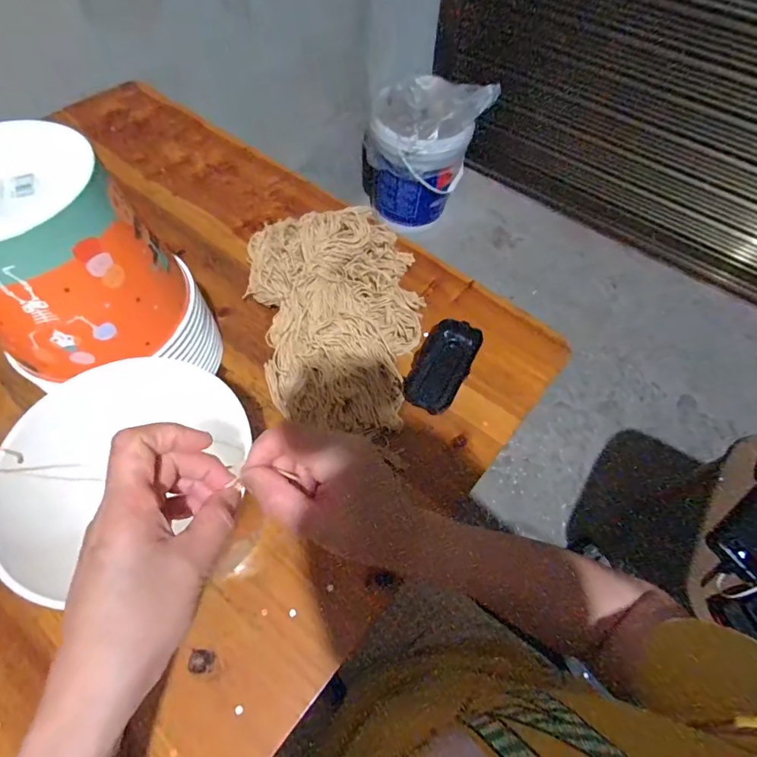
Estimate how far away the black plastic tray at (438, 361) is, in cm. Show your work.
Edge pixels: (464, 321), (415, 407)
Actual span ≈ 10.7 cm
Apparent span = √((464 - 415)² + (407 - 321)²) = 99 px
Focal length ≈ 430 px
Distance = focal length × actual span / apparent span = 430 × 10.7 / 99 = 46.5 cm
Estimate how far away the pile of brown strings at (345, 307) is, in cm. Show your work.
Edge pixels: (342, 208), (344, 431)
Actual span ≈ 25.1 cm
Apparent span = √((344 - 342)² + (431 - 208)²) = 223 px
Distance = focal length × actual span / apparent span = 430 × 25.1 / 223 = 48.4 cm
